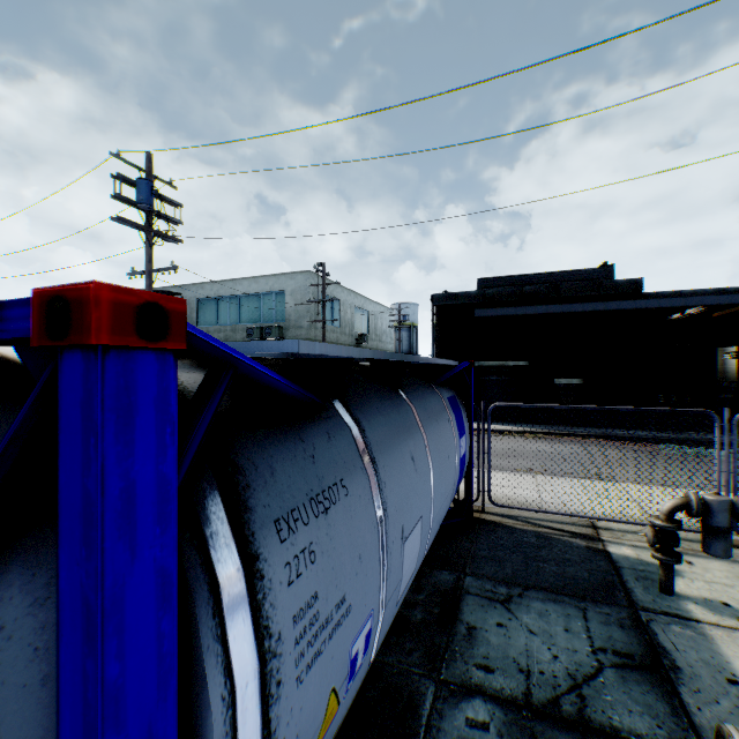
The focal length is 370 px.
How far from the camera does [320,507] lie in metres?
1.86

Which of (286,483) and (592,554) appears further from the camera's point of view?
(592,554)

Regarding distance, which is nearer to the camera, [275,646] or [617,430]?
[275,646]

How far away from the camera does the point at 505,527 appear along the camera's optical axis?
21.9ft

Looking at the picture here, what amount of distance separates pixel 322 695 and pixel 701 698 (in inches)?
145

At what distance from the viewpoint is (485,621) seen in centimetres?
416

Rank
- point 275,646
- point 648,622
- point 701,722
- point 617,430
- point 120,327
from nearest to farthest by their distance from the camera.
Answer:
point 120,327 → point 275,646 → point 701,722 → point 648,622 → point 617,430

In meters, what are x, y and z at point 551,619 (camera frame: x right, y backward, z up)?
(2.07, -4.20, -2.84)

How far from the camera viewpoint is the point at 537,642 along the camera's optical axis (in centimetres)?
385

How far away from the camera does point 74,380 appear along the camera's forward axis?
0.79 m

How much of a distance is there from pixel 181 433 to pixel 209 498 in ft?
1.24

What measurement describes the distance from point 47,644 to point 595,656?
457 cm

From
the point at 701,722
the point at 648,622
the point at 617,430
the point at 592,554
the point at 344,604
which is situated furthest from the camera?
the point at 617,430

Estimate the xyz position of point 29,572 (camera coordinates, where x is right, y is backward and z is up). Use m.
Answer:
(-1.02, -1.11, -0.61)

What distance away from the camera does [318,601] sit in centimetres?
168

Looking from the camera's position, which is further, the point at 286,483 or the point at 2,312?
the point at 286,483

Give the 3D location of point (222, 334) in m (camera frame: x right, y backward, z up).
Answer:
(-11.83, -29.69, 2.83)

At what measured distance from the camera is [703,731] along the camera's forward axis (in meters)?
2.90

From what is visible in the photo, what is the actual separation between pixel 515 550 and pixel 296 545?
211 inches

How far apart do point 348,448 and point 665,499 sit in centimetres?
906

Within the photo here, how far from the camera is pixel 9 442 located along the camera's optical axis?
909 mm

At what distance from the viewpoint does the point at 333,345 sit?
208 centimetres

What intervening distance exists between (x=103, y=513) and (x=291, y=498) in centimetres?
99
